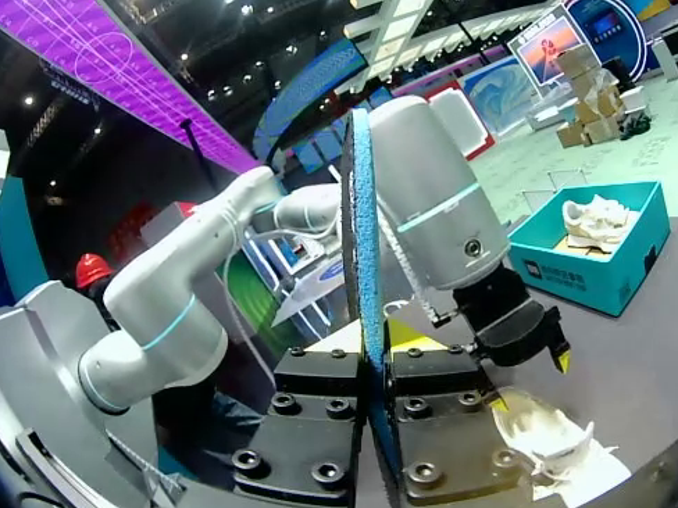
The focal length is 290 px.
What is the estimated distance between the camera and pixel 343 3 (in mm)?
5518

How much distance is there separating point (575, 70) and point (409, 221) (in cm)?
439.5

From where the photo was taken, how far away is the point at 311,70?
7.037 metres

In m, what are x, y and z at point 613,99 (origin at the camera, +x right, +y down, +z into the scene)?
(3.525, -1.887, 2.137)

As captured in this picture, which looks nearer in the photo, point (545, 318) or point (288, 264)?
point (545, 318)

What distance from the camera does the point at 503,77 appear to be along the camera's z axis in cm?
612.5

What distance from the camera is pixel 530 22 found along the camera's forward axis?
5332 millimetres

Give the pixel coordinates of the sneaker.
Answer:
(550,442)

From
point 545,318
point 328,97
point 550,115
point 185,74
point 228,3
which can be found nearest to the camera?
point 545,318

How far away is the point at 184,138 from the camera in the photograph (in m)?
7.354

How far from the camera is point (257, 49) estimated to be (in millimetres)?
6137

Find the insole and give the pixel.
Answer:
[367, 254]

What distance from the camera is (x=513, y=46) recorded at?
17.809 ft

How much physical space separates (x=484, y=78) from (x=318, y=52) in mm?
4897

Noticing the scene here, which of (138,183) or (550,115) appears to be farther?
(138,183)

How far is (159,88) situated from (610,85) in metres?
8.772

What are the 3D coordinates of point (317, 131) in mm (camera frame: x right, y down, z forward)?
(-663, -3410, 7735)

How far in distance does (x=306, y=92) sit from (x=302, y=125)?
980mm

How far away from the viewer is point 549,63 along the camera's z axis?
15.359 ft
